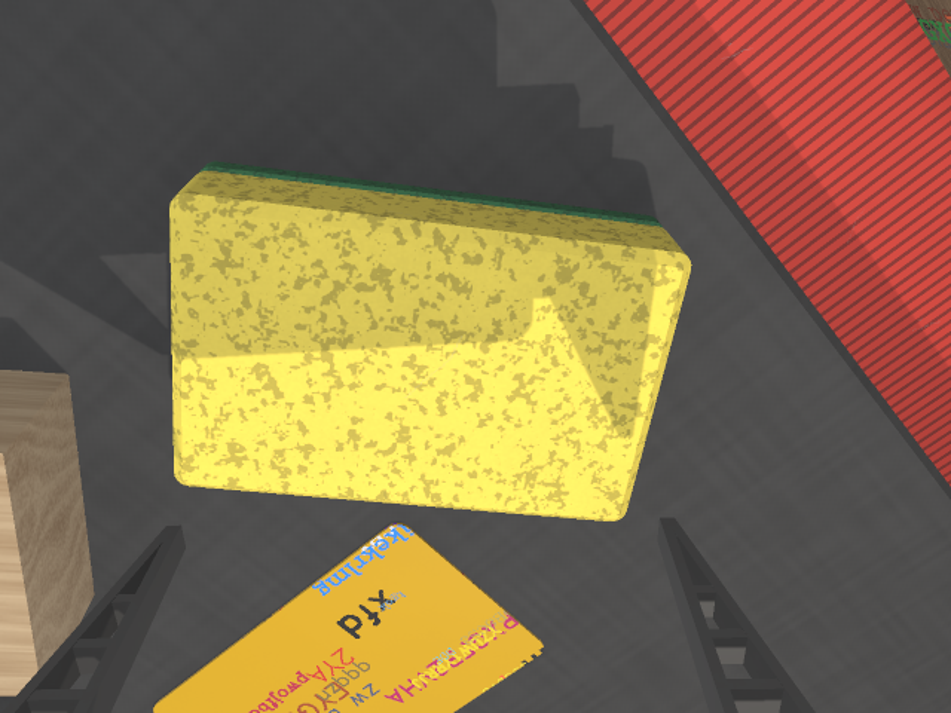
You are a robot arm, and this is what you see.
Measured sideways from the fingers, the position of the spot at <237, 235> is one inch left.
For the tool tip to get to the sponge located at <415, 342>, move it zero inches left, one inch up and one inch forward.
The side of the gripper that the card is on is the left.
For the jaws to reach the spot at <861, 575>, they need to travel four inches right, two inches down and two inches forward.
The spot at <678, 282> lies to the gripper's right.
